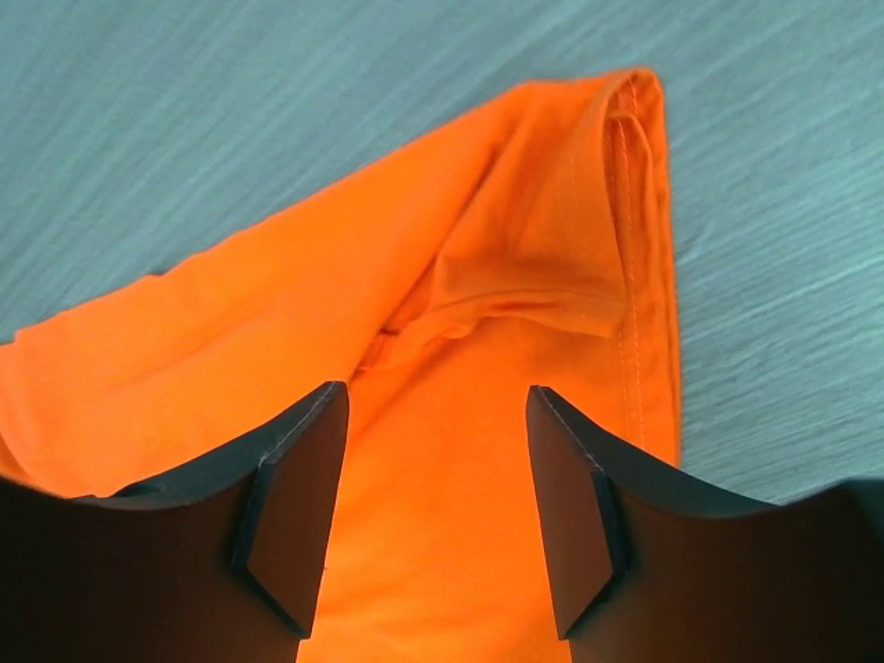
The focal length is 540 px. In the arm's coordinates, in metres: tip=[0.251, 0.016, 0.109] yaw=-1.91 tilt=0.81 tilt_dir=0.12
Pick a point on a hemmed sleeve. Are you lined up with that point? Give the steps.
Hemmed sleeve: at (608, 264)
Going straight down, the gripper lands at: (527, 342)
Gap right in the picture ~ 0.033 m
Gap up in the picture ~ 0.034 m
Picture right, in the arm's axes = (cos(yaw), sin(yaw)) = (cos(-1.91), sin(-1.91)) = (-0.333, -0.943)
Picture up, in the arm's axes = (-sin(yaw), cos(yaw)) = (0.943, -0.333)
Move = gap right * picture right + gap up * picture up = 0.033 * (-0.333, -0.943) + 0.034 * (0.943, -0.333) = (0.021, -0.042) m
Goal = tip + move = (0.251, 0.016) + (0.021, -0.042) = (0.272, -0.026) m
Distance to move = sqrt(0.021**2 + (-0.042)**2) = 0.047 m
Lined up (within 0.02 m)? 0.047 >= 0.02, so no
